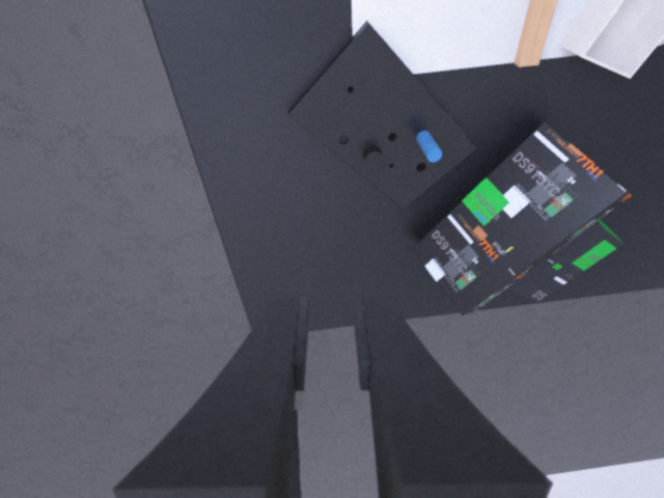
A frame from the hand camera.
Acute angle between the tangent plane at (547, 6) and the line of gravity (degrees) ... 90°
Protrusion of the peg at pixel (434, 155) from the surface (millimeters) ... 30 mm
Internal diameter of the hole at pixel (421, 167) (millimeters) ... 9 mm
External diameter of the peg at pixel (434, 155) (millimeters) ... 11 mm
